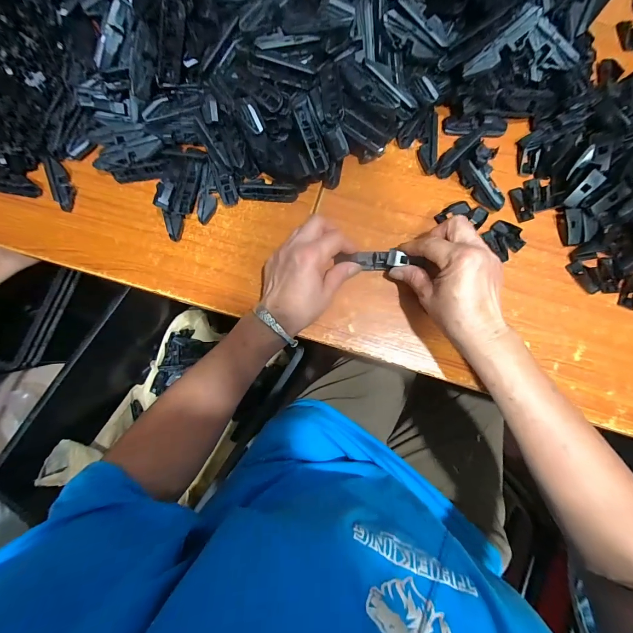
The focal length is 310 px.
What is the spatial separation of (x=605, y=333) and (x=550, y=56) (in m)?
0.30

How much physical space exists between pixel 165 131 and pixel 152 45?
0.267ft

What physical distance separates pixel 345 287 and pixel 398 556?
0.848 ft

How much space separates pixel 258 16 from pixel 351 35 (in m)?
0.10

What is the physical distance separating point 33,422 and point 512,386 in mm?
882

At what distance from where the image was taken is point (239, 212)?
15.46 inches

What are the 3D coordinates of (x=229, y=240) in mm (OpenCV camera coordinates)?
(-108, -95, 389)

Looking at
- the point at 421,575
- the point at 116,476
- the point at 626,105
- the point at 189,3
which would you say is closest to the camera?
the point at 421,575

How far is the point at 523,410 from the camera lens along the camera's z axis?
27.0 centimetres

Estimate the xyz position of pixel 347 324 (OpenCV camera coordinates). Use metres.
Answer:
(0.037, 0.010, 0.368)

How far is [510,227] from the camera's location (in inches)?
14.65

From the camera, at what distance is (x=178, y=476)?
281mm

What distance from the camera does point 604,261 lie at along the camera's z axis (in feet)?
1.19

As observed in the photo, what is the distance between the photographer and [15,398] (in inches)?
36.57

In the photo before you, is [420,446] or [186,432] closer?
[186,432]

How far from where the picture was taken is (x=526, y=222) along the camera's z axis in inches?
14.71

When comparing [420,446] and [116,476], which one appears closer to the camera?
[116,476]

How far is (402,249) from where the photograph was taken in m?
0.35

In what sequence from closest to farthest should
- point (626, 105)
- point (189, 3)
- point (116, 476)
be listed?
point (116, 476) < point (189, 3) < point (626, 105)

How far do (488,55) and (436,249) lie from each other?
0.21 meters

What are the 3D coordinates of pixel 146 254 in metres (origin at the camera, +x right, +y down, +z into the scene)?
(-0.213, -0.077, 0.393)

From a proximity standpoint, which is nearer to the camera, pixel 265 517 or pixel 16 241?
pixel 265 517

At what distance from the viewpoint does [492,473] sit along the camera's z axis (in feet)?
1.52
